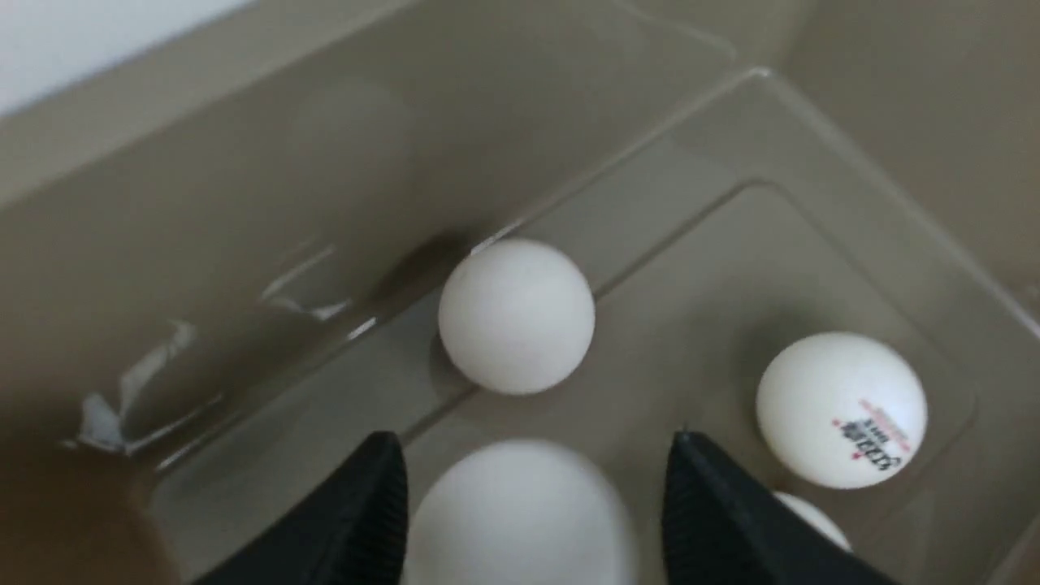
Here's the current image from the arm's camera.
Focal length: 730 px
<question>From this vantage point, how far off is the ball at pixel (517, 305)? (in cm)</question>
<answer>17.9 cm.</answer>
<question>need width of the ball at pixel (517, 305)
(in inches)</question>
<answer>1.6 in.</answer>
